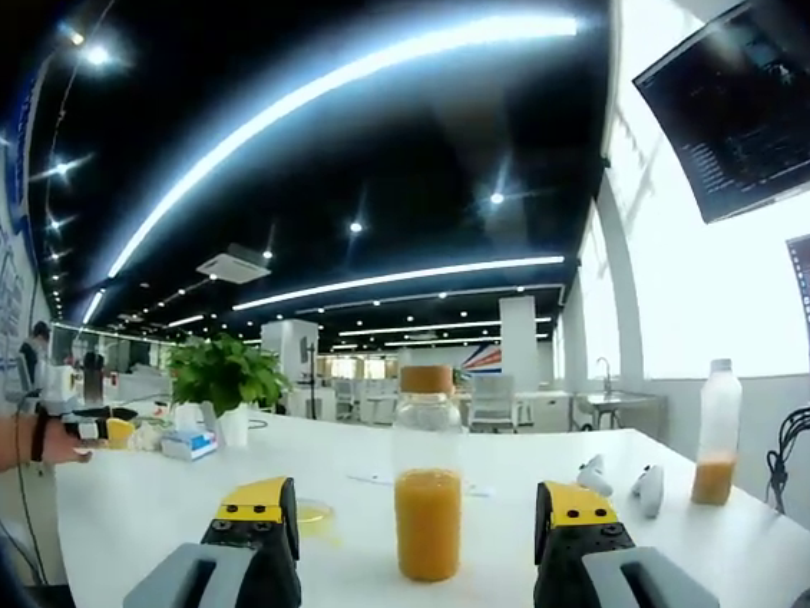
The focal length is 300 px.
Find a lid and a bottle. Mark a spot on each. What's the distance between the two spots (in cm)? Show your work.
Lid: pixel (417, 379), depth: about 26.8 cm
Bottle: pixel (427, 432), depth: about 25.7 cm
Gap in the image plane: about 4.7 cm
Depth gap = 26.8 - 25.7 = 1.1 cm
Distance = sqrt(gap in the image plane^2 + depth gap^2) = sqrt(4.7^2 + 1.1^2) = 4.8 cm
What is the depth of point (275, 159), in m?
2.268
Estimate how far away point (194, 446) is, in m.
0.516
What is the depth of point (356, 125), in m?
2.029
